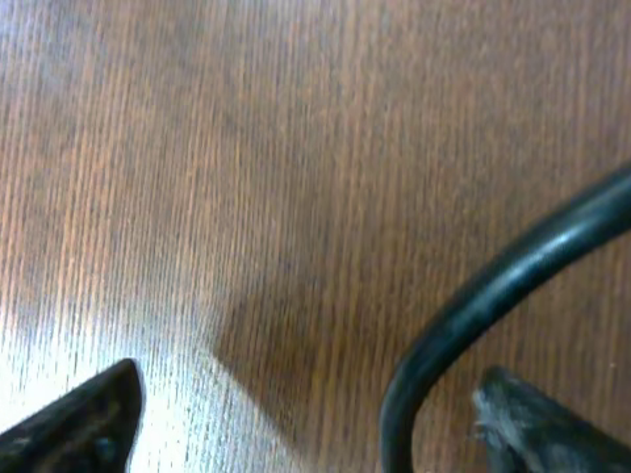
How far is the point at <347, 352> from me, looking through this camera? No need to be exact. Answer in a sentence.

As far as I can tell, the point at <347, 352> is 11 cm from the camera.

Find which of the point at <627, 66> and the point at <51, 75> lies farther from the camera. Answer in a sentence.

Checking the point at <627, 66> against the point at <51, 75>, the farther from the camera turns out to be the point at <51, 75>.

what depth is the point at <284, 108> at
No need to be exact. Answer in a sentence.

Looking through the camera, the point at <284, 108> is about 11 cm away.

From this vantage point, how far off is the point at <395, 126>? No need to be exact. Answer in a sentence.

The point at <395, 126> appears at a camera distance of 11 cm.

